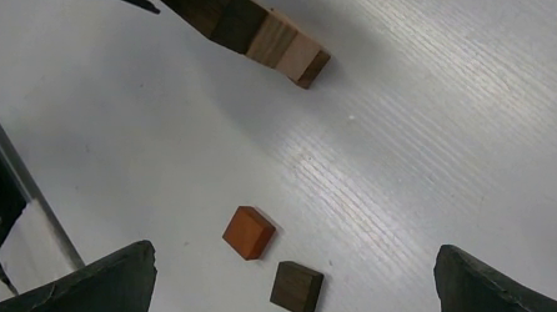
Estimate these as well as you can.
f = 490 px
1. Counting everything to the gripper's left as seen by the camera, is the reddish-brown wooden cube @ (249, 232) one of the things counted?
yes
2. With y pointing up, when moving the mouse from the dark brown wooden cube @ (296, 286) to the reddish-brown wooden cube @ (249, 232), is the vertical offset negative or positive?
positive
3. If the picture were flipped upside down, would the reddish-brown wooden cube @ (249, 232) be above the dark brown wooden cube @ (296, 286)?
no
